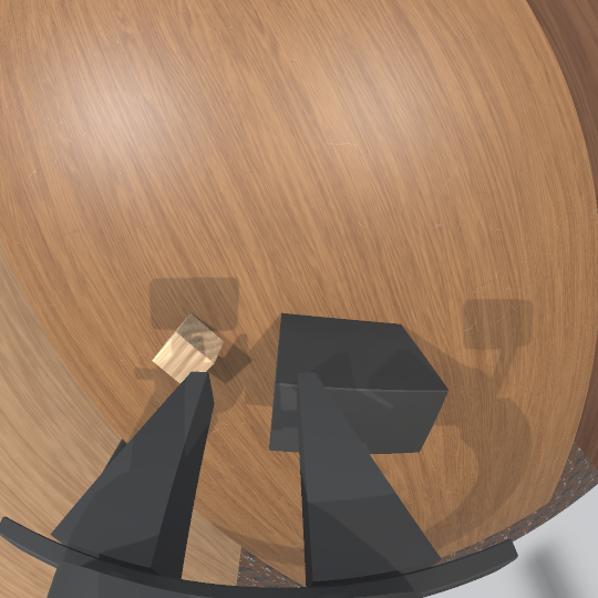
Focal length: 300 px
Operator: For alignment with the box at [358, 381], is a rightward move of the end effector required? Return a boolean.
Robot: True
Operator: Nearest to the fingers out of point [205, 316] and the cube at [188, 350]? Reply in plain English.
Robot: The closer one is the cube at [188, 350].
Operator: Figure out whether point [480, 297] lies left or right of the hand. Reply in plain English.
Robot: Right, I think.
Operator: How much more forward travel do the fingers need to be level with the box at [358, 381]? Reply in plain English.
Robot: 4.6 cm more.
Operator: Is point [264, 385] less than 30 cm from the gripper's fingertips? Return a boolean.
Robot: True
